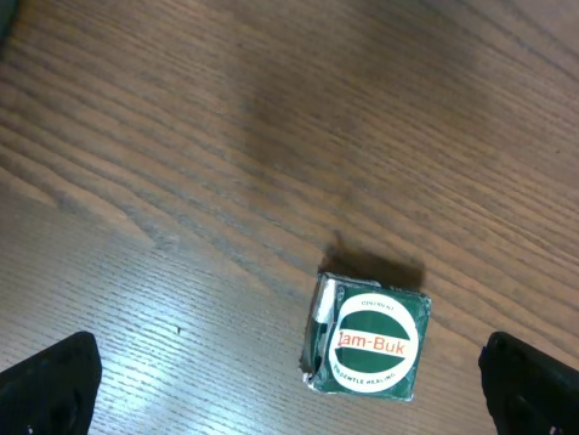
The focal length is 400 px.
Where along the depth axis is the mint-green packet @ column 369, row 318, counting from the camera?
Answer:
21.7 cm
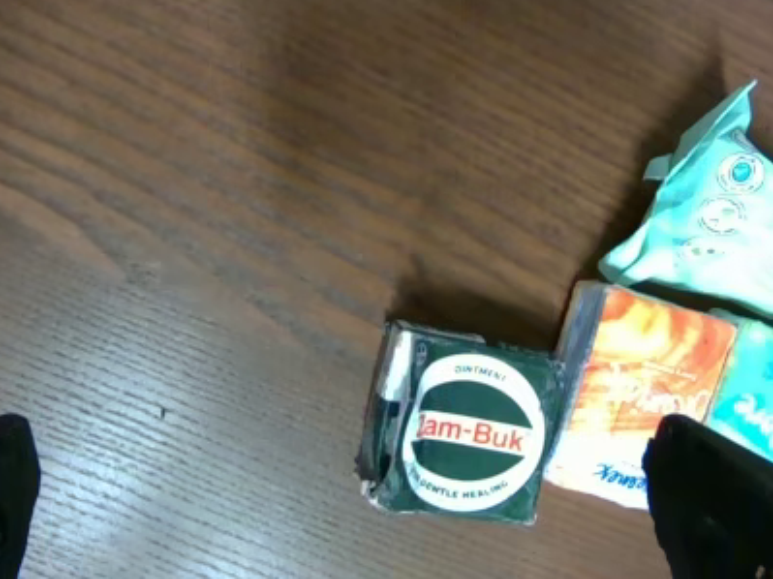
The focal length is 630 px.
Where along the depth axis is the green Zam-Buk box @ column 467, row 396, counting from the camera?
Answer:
21.5 cm
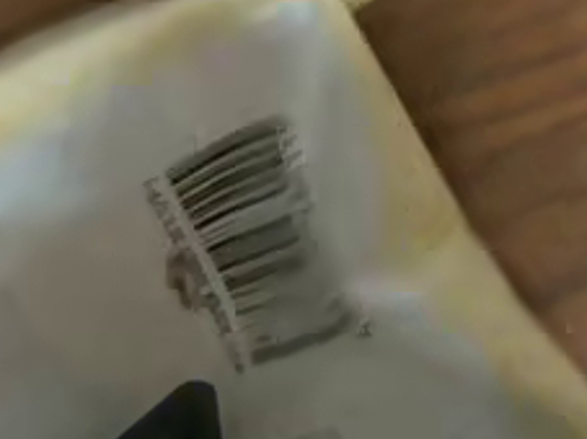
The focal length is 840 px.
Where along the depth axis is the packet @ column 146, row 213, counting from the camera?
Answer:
12.6 cm
